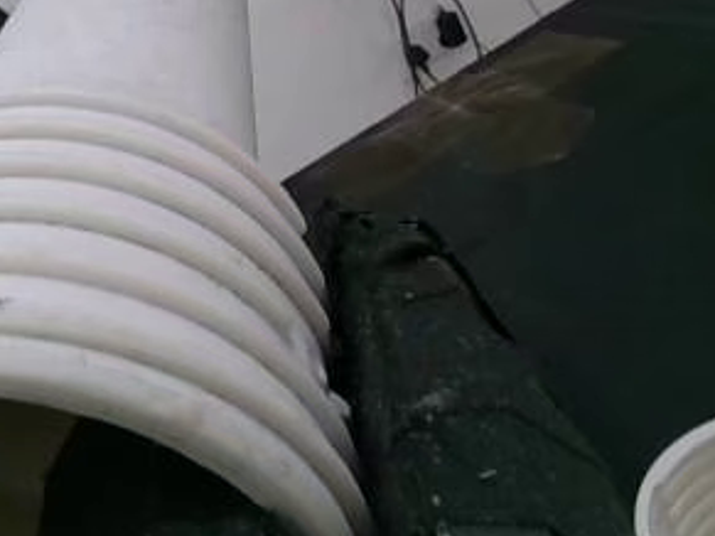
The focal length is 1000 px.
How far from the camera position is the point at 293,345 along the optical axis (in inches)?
2.73

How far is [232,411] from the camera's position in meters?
0.059

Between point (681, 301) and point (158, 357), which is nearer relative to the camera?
point (158, 357)

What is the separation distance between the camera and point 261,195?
7.8cm

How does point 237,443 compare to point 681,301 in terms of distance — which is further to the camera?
point 681,301

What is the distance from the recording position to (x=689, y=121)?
48.5 cm

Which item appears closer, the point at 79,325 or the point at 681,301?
the point at 79,325

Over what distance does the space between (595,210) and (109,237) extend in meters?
0.405

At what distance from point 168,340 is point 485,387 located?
0.075 feet

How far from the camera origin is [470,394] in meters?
0.069

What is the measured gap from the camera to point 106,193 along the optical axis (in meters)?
0.065

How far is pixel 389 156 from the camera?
58.1cm

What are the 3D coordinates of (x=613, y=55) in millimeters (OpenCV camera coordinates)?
(143, -122, 582)

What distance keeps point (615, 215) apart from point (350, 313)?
38.2 centimetres

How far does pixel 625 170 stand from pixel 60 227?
17.04 inches

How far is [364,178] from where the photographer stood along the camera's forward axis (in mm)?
567

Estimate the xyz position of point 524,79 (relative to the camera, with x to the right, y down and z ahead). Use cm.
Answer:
(9.7, -11.2, 60.0)

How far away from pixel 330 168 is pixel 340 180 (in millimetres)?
27

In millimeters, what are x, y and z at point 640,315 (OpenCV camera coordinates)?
(99, 16, 378)

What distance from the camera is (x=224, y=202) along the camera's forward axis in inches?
2.82
